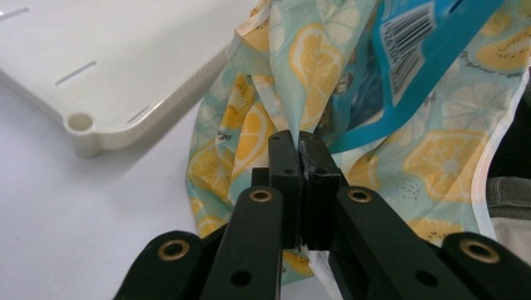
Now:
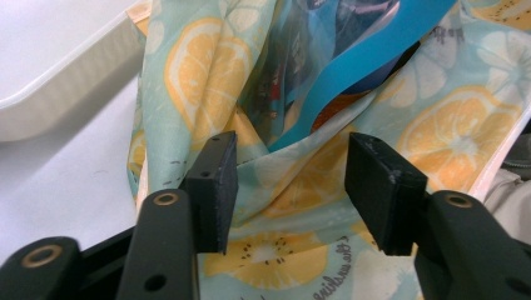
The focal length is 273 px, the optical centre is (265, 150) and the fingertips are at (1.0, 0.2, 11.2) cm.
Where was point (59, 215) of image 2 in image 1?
[140, 207]
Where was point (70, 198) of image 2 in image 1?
[147, 195]
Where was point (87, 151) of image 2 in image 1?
[158, 161]
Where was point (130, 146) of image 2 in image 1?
[189, 161]
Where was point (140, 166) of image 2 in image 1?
[197, 177]
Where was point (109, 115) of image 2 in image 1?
[173, 136]
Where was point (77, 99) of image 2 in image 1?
[155, 122]
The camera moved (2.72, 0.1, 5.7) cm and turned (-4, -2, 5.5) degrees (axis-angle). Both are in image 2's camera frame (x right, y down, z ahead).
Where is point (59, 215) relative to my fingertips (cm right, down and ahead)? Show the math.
Same point in image 1: (140, 207)
Lens distortion: small
With the camera's turn undone = (140, 207) rotated by (4, 2, -5.5) degrees = (158, 198)
Disparity in x = 158 − 59 = 99 px
Pixels from centre = 158 − 265 = -107 px
Depth = (focal length × move right − pixels from centre × move ahead) / disparity = (273 × 2.72 − (-107) × 5.7) / 99 = (742.56 − (-609.9)) / 99 = 1352.46 / 99 = 13.7 cm
Right of the camera ≈ -10.5 cm
Down from the camera ≈ 3.3 cm
Offset = (right, down, depth) − fingertips = (-10.5, 3.3, 13.7) − (1.0, 0.2, 11.2) = (-11.5, 3.1, 2.5) cm
Between the fingers? no
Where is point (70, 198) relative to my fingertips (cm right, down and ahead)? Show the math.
Same point in image 1: (147, 195)
Lens distortion: small
With the camera's turn undone = (147, 195) rotated by (4, 2, -5.5) degrees = (163, 185)
Disparity in x = 163 − 70 = 93 px
Pixels from centre = 163 − 265 = -102 px
Depth = (focal length × move right − pixels from centre × move ahead) / disparity = (273 × 2.72 − (-102) × 5.7) / 93 = (742.56 − (-581.4)) / 93 = 1323.96 / 93 = 14.2 cm
Right of the camera ≈ -10.3 cm
Down from the camera ≈ 2.5 cm
Offset = (right, down, depth) − fingertips = (-10.3, 2.5, 14.2) − (1.0, 0.2, 11.2) = (-11.3, 2.3, 3.0) cm
Between the fingers? no
